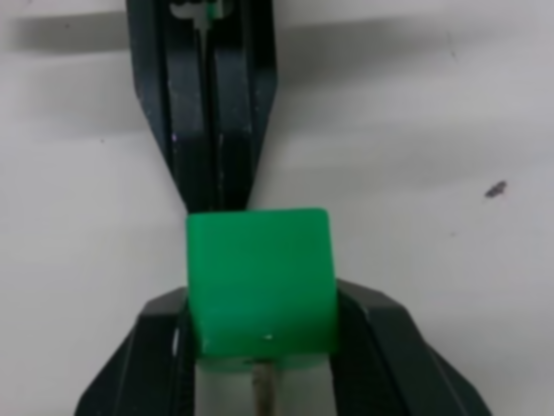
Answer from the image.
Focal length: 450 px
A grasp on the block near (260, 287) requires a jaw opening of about 2.7cm.
